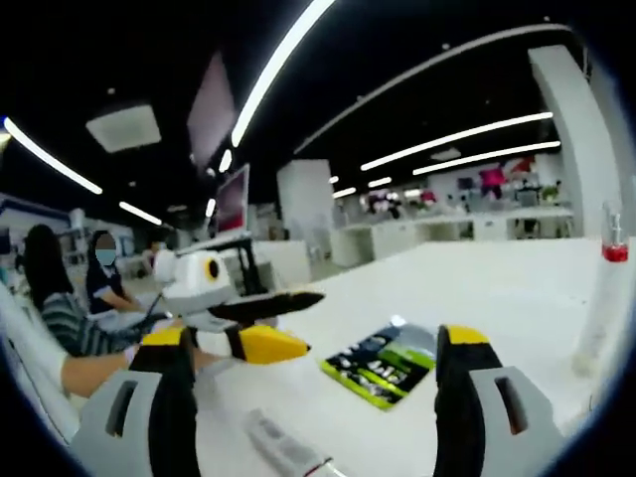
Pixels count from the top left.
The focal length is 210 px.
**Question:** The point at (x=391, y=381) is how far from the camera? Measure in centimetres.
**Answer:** 17.8 centimetres.

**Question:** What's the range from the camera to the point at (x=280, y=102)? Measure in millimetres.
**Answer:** 2725 millimetres.

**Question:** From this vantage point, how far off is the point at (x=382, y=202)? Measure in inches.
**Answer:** 185.2 inches.

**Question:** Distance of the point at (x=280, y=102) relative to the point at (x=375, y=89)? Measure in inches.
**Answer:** 55.9 inches.

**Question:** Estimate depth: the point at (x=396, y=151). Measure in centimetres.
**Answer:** 447.7 centimetres.

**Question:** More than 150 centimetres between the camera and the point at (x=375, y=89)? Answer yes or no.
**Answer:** Yes.

